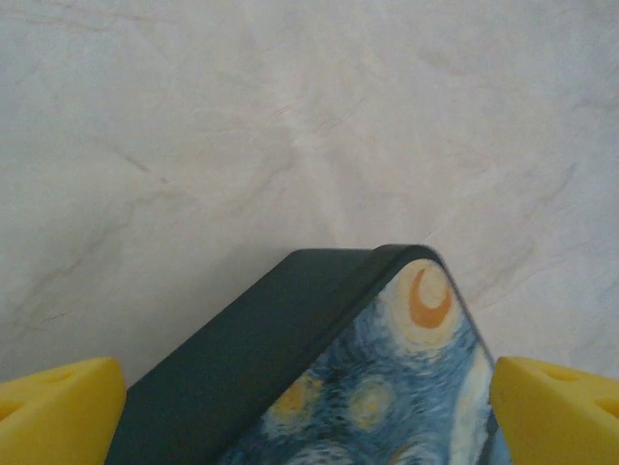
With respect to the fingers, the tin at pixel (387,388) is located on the right.
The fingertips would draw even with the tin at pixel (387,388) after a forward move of 0.01 meters.
